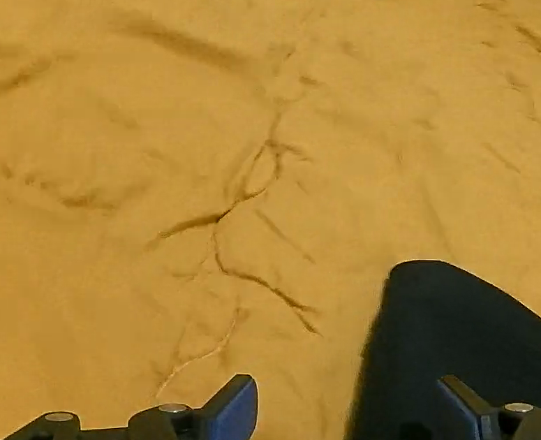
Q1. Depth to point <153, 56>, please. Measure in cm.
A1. I'd estimate 33.0 centimetres.

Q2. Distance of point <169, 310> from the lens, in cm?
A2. It's roughly 20.0 centimetres from the lens.

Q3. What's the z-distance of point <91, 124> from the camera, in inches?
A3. About 10.3 inches.

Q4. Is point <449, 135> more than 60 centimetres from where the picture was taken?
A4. no

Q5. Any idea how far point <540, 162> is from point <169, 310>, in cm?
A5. The distance is about 44.4 centimetres.

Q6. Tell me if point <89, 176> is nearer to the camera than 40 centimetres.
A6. yes

